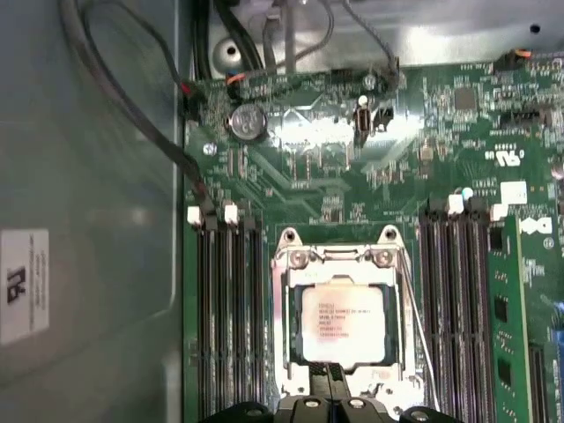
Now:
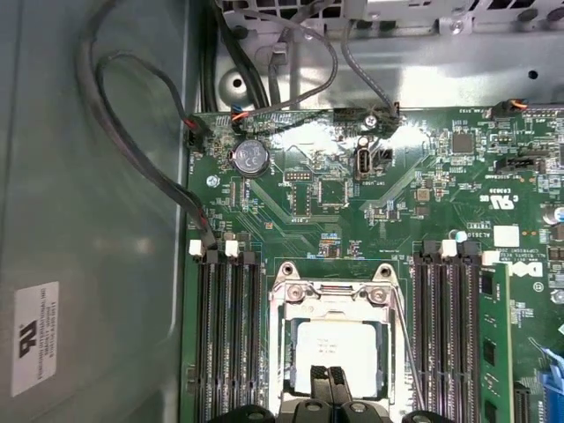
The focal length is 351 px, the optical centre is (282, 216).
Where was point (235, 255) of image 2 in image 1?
[235, 221]
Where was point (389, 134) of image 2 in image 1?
[389, 94]
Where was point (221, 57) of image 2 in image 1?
[214, 26]
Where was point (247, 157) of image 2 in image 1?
[244, 122]
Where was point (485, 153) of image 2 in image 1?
[488, 109]
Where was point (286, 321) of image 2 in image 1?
[290, 288]
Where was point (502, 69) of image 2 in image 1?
[503, 23]
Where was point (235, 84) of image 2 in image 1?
[229, 52]
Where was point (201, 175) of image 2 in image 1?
[197, 144]
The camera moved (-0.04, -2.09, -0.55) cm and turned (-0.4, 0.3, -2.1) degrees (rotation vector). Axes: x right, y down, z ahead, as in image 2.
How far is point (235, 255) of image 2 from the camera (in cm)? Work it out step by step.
Same point in image 1: (235, 221)
Lens distortion: small
With the camera's turn undone = (235, 221) rotated by (0.4, -0.3, 2.1) degrees = (233, 217)
Parallax in y = 217 − 255 = -38 px
Pixels from centre = 217 − 216 = 1 px
Depth = (focal length × move down − pixels from centre × move ahead) / parallax = (351 × (-2.09) − 1 × (-0.55)) / (-38) = (-733.59 − (-0.55)) / (-38) = -733.04 / (-38) = 19.3 cm
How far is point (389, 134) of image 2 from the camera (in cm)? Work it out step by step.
Same point in image 1: (389, 94)
Lens distortion: small
With the camera's turn undone = (389, 94) rotated by (0.4, -0.3, 2.1) degrees = (392, 95)
Parallax in y = 95 − 134 = -39 px
Pixels from centre = 95 − 216 = -121 px
Depth = (focal length × move down − pixels from centre × move ahead) / parallax = (351 × (-2.09) − (-121) × (-0.55)) / (-39) = (-733.59 − 66.55) / (-39) = -800.14 / (-39) = 20.5 cm
